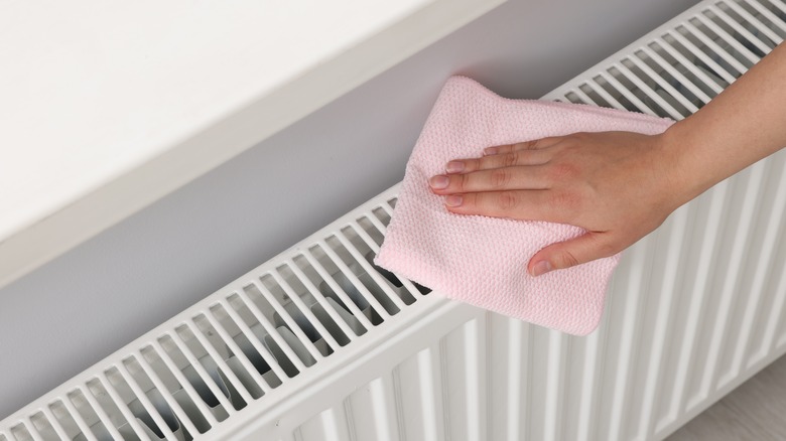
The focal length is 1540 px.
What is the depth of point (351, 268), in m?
1.030
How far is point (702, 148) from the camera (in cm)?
99.0
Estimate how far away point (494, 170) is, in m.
0.994
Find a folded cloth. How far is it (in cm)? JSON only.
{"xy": [492, 240], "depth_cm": 98.2}
